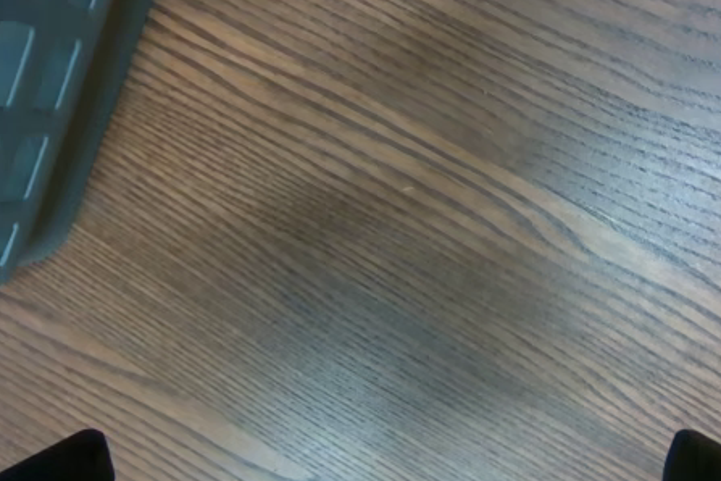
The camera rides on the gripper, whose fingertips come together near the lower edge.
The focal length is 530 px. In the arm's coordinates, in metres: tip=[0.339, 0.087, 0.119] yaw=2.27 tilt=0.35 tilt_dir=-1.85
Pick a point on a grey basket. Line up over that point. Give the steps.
Grey basket: pixel (2, 160)
Spot straight below the gripper: (439, 304)
Offset right in the picture: about -0.145 m
Offset up in the picture: about 0.057 m
Picture right, in the arm's axes = (cos(yaw), sin(yaw)) = (cos(2.27), sin(2.27)) = (-0.644, 0.765)
Picture up, in the arm's axes = (-sin(yaw), cos(yaw)) = (-0.765, -0.644)
Move = offset right * picture right + offset up * picture up = -0.145 * (-0.644, 0.765) + 0.057 * (-0.765, -0.644) = (0.050, -0.148) m
Goal = tip + move = (0.339, 0.087) + (0.050, -0.148) = (0.389, -0.061) m
Distance to move = sqrt(0.050^2 + (-0.148)^2) = 0.156 m
Lined up before moving (within 0.02 m)? 0.156 >= 0.02, so no
